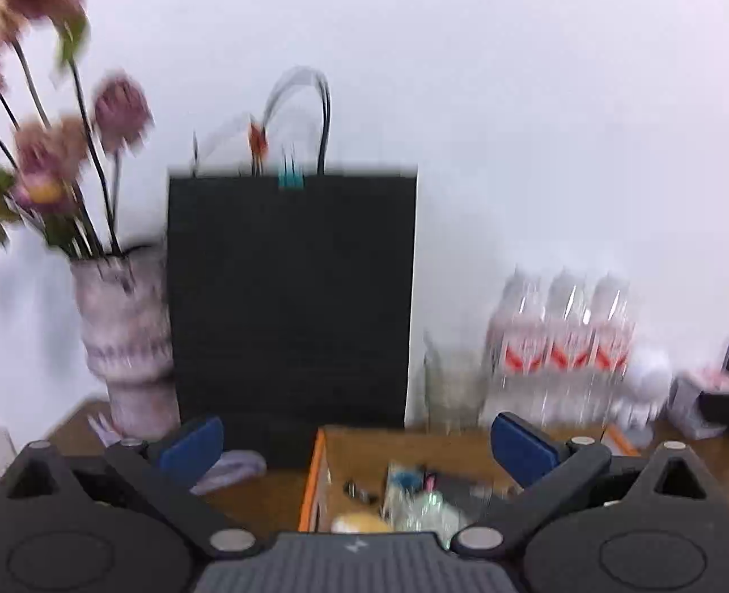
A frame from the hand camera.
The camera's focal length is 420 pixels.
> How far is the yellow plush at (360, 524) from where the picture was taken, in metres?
0.305 m.
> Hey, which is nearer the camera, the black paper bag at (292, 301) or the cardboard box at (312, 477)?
The nearer one is the cardboard box.
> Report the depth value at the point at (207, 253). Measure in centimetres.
39.9 cm.
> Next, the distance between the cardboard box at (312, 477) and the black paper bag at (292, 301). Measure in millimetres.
Roughly 168 mm.
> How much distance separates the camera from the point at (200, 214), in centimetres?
The camera is 39.1 cm from the point at (200, 214).
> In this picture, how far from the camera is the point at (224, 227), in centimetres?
About 39.5 cm.
